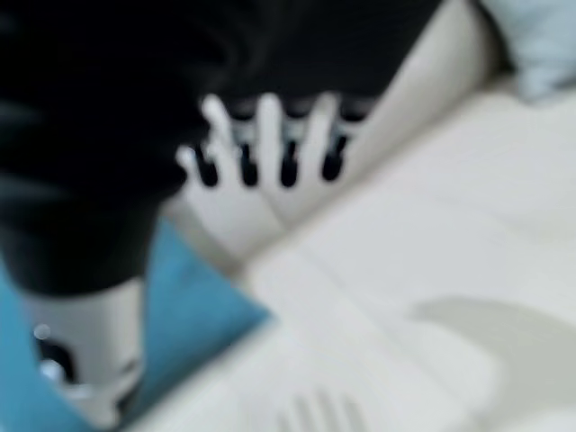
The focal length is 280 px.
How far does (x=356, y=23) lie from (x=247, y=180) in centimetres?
11.8

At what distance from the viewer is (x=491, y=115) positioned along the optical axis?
56.7 centimetres

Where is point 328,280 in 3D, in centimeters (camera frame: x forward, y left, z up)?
(48.4, -9.1, -8.6)

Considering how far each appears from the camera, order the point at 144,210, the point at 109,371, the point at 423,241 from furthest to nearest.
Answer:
the point at 423,241, the point at 109,371, the point at 144,210

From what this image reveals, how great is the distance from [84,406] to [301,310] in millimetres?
393

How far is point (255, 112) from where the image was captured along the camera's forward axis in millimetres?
128

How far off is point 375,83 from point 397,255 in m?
0.427

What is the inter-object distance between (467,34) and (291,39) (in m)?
0.702

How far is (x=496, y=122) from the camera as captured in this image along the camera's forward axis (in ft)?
1.817

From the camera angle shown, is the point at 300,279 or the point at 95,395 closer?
the point at 95,395

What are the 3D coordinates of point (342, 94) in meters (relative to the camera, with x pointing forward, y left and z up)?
(0.090, -0.021, 0.043)

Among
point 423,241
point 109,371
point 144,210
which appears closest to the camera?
point 144,210

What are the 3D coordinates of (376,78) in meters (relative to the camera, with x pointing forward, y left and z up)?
(0.083, -0.030, 0.044)

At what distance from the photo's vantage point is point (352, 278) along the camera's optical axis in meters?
0.470

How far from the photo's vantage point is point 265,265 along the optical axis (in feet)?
1.836

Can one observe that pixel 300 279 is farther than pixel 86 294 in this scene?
Yes

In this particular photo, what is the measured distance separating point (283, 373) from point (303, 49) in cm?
42.3

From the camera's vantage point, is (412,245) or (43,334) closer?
(43,334)

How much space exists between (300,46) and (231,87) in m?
0.019

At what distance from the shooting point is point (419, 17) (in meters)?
0.068

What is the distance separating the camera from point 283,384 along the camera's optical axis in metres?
0.400

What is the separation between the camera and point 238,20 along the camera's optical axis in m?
0.051

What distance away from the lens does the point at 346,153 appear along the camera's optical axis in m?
0.146
